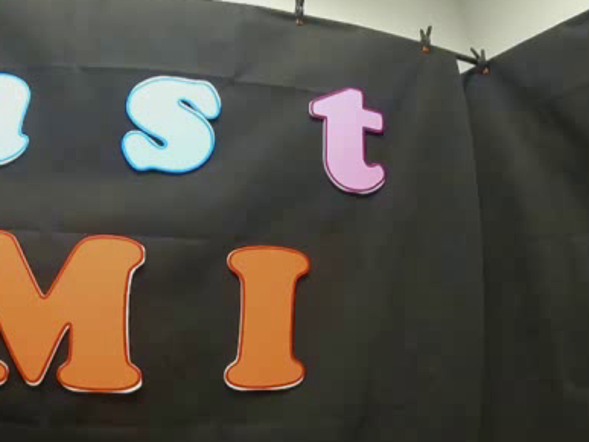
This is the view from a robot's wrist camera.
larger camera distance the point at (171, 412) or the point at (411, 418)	the point at (411, 418)
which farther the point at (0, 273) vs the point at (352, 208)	the point at (352, 208)
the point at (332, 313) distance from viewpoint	36.6 in
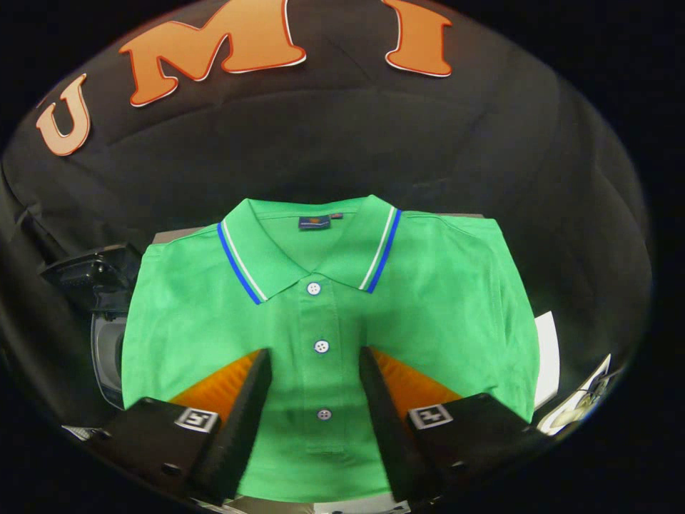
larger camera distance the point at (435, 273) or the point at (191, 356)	the point at (435, 273)
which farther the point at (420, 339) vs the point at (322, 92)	the point at (322, 92)
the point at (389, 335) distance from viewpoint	6.1 in
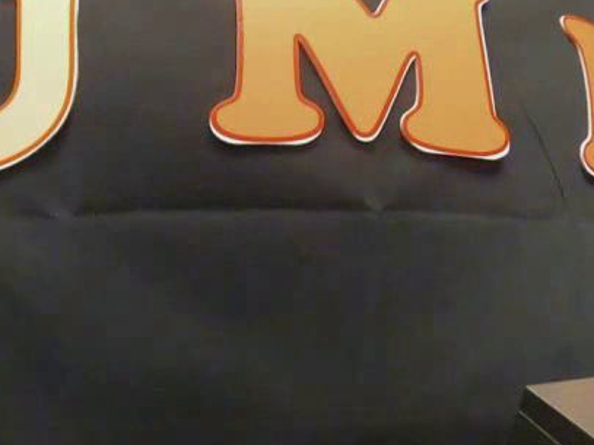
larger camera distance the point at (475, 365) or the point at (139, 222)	the point at (475, 365)
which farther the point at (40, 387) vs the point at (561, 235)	the point at (561, 235)
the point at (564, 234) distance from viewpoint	23.2 in
